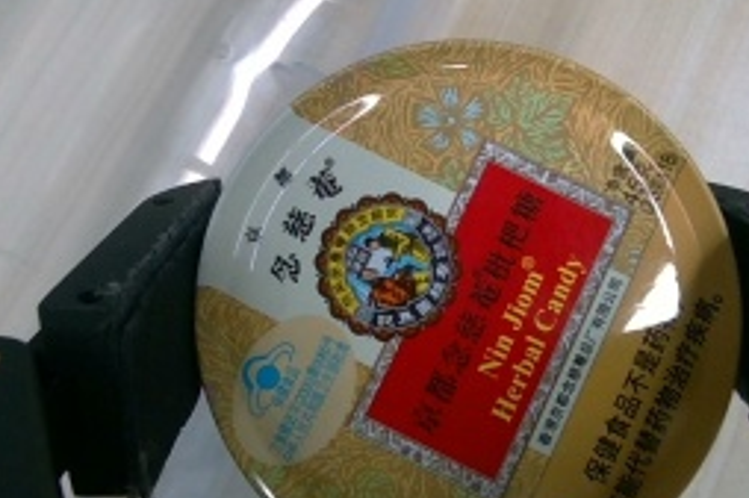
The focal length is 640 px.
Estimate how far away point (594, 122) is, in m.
0.080
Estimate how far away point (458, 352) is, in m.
0.078
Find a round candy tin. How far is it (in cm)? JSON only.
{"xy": [470, 304], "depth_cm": 7.9}
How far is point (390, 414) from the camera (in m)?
0.078
